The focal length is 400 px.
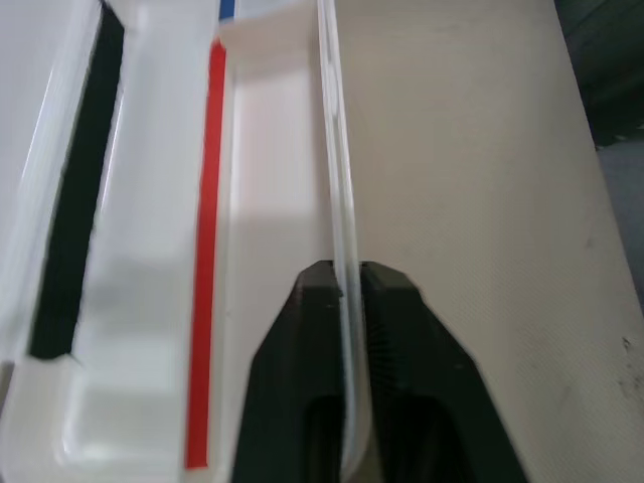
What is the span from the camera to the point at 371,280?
0.081 metres

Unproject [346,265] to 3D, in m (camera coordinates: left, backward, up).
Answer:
(-0.006, -0.090, -0.005)

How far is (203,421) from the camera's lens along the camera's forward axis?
0.341ft

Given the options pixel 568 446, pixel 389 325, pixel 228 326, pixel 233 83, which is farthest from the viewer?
pixel 233 83

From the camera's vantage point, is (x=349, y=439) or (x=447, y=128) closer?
(x=349, y=439)

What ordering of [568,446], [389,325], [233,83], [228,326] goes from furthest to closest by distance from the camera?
[233,83] > [228,326] > [568,446] > [389,325]

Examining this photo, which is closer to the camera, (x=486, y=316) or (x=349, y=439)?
(x=349, y=439)

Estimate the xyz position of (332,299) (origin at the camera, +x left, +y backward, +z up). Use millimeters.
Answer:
(-2, -73, -10)

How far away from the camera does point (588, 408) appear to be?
0.092m

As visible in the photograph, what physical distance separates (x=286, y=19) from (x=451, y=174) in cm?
8.7

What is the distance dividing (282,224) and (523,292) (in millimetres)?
71

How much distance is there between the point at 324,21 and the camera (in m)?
0.132

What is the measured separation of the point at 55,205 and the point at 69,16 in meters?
0.072

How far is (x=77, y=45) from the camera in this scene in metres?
0.141

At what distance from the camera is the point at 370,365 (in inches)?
3.05

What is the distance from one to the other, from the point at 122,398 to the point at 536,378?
0.370 ft

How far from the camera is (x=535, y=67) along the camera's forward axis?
13.1cm

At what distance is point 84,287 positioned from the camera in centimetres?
12.4

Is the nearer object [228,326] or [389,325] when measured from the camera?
[389,325]

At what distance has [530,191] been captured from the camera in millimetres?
114

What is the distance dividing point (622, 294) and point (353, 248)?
0.069 metres

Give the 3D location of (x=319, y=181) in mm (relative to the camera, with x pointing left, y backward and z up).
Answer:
(1, -128, 20)

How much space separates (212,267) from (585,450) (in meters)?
0.107
